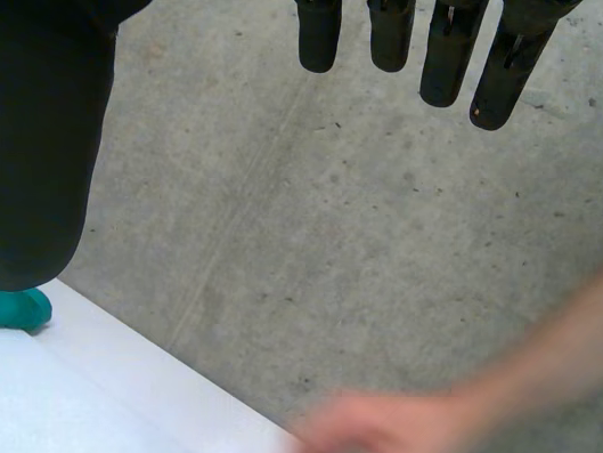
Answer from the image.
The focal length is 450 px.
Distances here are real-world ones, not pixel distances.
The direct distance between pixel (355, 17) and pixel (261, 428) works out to 24 in.
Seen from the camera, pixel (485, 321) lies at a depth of 24 in.
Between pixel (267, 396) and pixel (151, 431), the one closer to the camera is pixel (151, 431).
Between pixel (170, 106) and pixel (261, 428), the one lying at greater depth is pixel (170, 106).
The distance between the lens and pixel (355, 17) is 26 in.
